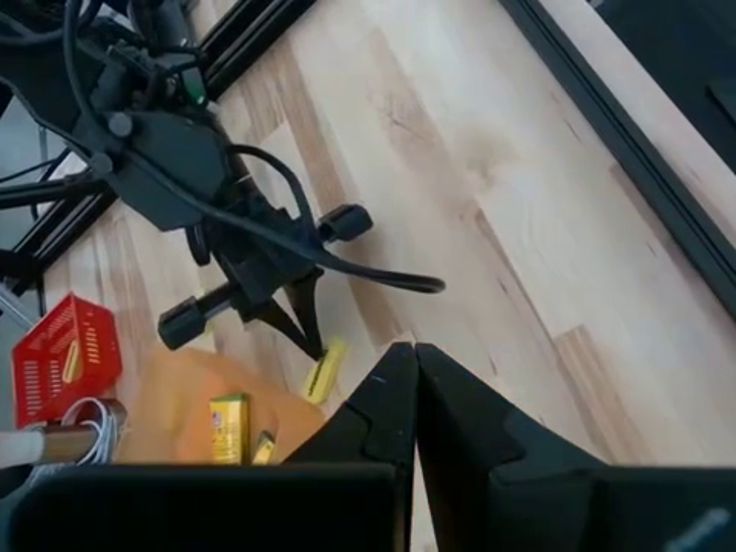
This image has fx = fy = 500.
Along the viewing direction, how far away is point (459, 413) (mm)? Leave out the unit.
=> 72
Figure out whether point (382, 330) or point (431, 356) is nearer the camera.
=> point (431, 356)
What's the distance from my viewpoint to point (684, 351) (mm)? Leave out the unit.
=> 295
